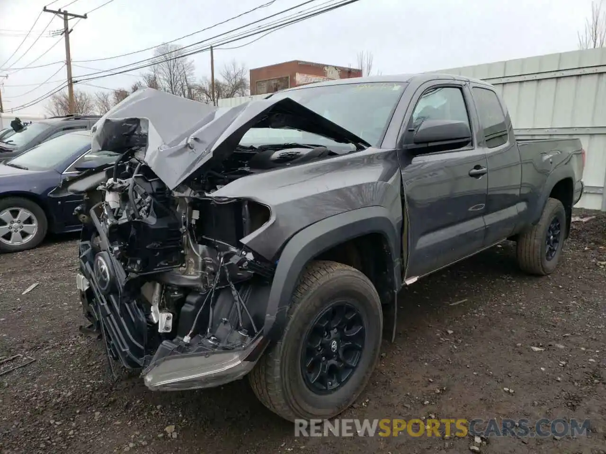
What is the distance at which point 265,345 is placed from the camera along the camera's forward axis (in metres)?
2.13

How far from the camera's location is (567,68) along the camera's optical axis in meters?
7.85

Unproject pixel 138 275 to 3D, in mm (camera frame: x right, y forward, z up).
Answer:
(-845, 2295, -252)

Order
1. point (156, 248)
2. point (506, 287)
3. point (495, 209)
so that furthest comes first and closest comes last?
point (506, 287) → point (495, 209) → point (156, 248)

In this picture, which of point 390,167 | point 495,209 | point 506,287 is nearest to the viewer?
point 390,167

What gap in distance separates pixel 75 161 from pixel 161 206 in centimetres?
496

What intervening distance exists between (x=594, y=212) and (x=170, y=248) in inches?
310

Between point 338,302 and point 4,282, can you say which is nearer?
point 338,302

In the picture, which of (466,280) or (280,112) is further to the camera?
(466,280)

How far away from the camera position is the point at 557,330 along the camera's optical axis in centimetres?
373

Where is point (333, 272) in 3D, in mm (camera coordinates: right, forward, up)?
(167, 2445, -247)

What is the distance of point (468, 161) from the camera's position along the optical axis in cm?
347

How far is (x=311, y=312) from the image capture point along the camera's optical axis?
230 cm

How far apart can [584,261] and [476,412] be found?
380 cm

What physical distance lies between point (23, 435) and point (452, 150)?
333cm

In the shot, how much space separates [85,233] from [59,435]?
1375 millimetres

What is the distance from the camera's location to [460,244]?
3479 millimetres

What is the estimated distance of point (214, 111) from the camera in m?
2.89

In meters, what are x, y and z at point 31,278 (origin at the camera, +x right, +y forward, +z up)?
(-3.06, 5.02, -0.58)

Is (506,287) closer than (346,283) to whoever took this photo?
No

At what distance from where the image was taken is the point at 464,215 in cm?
346

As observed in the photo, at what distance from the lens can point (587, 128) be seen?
7.83 metres

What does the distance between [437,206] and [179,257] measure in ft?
5.96
